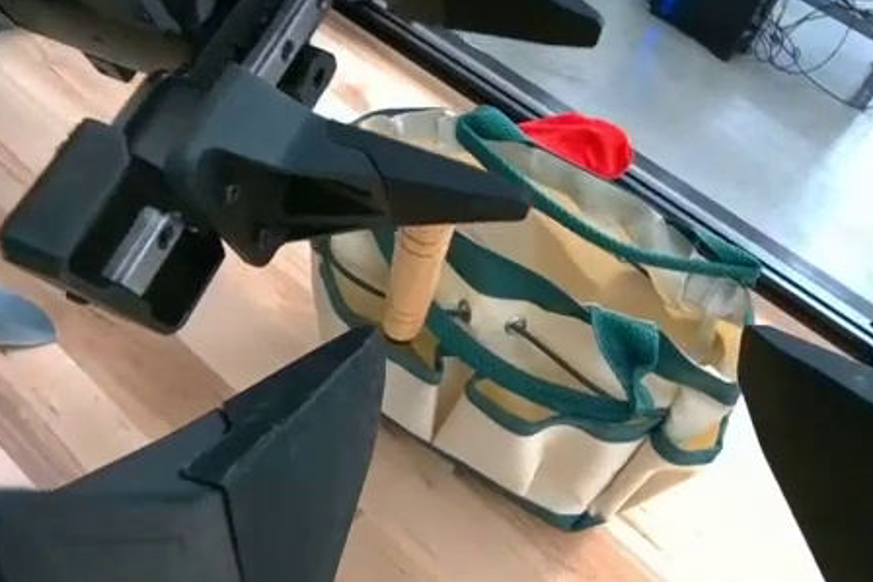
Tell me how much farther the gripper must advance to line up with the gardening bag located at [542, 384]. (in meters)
0.115m
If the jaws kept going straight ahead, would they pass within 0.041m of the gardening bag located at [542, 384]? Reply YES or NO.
NO
